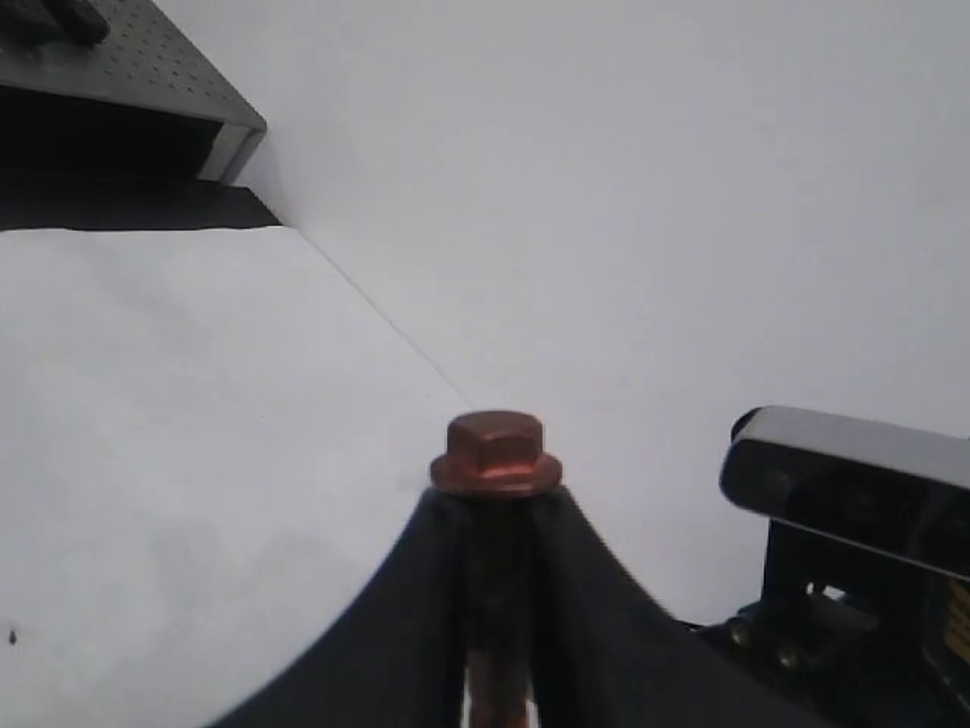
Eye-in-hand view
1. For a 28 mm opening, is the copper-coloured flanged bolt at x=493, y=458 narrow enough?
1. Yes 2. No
1
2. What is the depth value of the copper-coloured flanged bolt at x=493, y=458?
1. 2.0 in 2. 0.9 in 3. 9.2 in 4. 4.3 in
4
